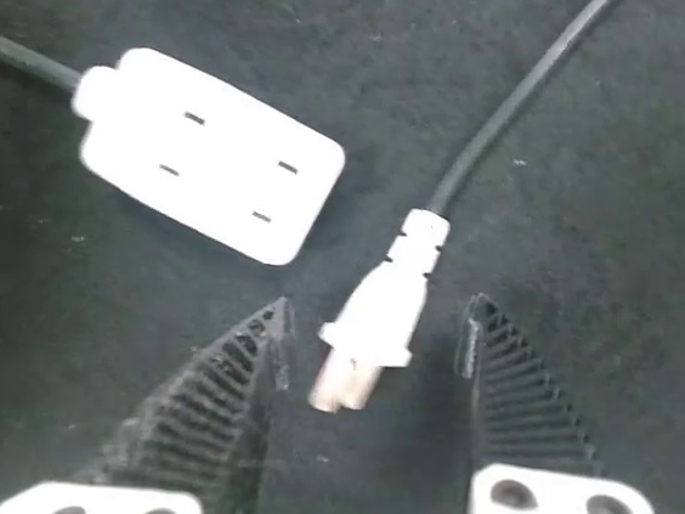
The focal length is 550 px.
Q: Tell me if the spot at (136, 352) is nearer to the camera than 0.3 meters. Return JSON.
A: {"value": true}
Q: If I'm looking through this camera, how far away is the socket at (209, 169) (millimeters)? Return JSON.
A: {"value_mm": 109}
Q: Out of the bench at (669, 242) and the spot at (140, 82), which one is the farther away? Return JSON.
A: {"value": "bench at (669, 242)"}
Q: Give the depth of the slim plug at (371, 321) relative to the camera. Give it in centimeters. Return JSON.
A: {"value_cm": 11.8}
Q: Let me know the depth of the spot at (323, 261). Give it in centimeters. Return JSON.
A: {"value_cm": 13.9}
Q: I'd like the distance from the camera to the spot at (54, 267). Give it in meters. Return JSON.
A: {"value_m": 0.137}
